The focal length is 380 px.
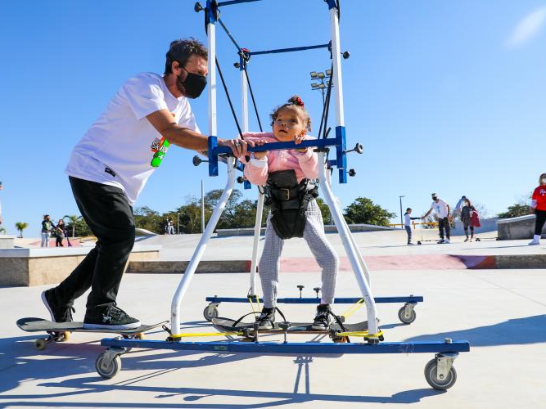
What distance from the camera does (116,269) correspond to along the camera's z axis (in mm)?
2328

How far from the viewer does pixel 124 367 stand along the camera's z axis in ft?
6.93

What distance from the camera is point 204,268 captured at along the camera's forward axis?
6.98 m

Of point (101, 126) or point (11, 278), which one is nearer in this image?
point (101, 126)

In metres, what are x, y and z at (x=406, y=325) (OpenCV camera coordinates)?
(1.01, 0.91, 2.88)

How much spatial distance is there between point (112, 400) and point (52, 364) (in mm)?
803

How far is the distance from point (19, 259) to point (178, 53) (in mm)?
4737

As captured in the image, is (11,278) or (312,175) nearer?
(312,175)

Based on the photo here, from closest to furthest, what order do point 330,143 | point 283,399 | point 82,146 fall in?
1. point 283,399
2. point 330,143
3. point 82,146

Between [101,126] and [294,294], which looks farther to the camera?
[294,294]

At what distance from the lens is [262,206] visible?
9.26ft

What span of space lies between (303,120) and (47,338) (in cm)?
227

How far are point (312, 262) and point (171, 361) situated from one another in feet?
17.6

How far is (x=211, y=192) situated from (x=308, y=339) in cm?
6518

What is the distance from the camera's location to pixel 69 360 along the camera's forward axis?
7.42 feet

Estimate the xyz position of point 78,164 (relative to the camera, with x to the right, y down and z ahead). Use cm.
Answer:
(-120, -25, 237)

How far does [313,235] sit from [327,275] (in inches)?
10.6

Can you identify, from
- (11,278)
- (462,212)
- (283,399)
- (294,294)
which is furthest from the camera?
(462,212)

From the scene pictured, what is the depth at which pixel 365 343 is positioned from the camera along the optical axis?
162cm

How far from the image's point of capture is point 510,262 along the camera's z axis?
6.23 meters

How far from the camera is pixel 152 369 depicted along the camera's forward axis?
2.07m

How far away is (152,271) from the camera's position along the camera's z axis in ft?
24.0

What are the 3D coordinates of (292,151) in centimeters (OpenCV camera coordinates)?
(13, -35, 253)
